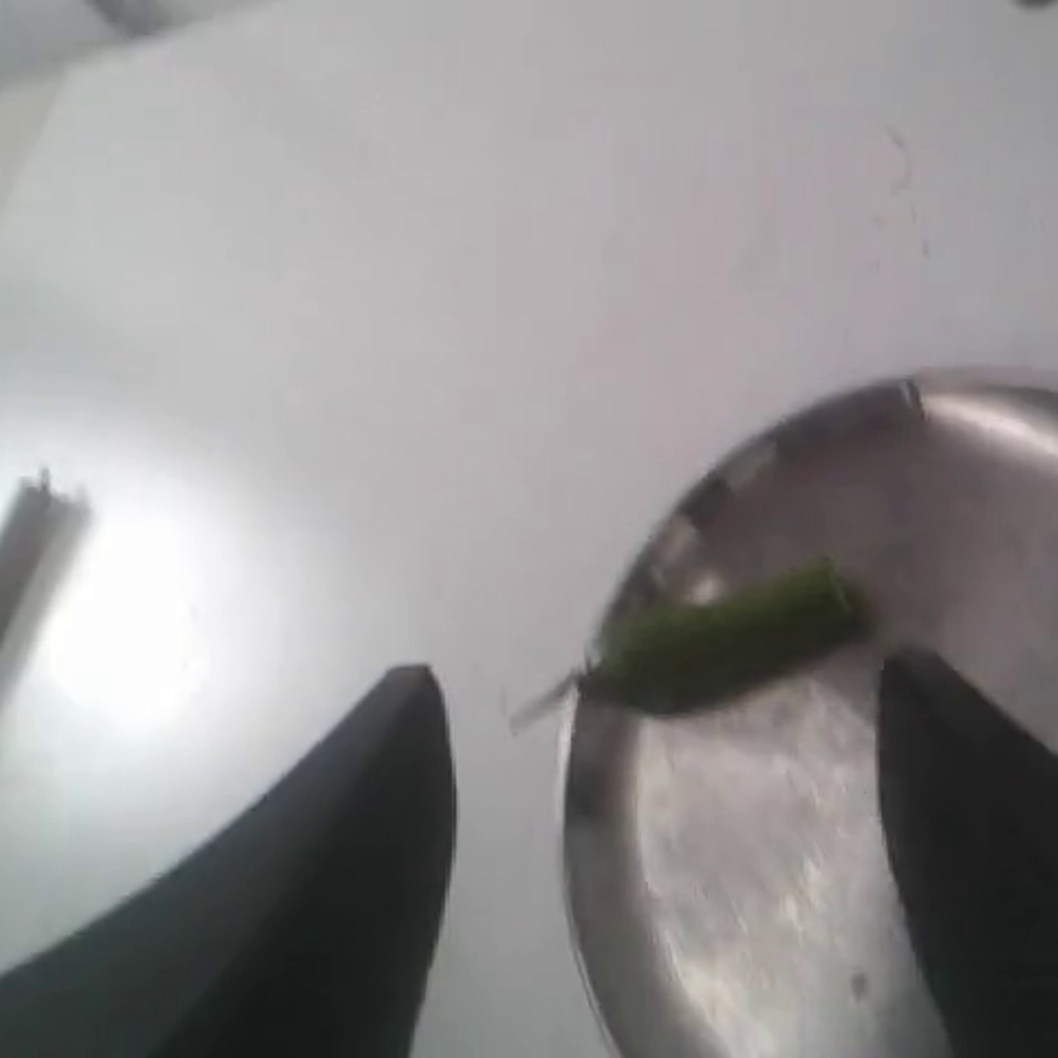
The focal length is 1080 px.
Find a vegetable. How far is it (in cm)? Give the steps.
Pixel: (726, 635)
Opposite edges: (675, 605), (705, 711)
Size in the image = sqrt((705 - 675)^2 + (711 - 605)^2) = 110 px
Real size ≈ 4.0 cm
Depth = focal length * real size / size in the image = 1080 * 4.0 / 110 = 39.3 cm
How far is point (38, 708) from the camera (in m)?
0.638
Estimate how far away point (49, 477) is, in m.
0.755
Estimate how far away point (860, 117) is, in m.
0.482
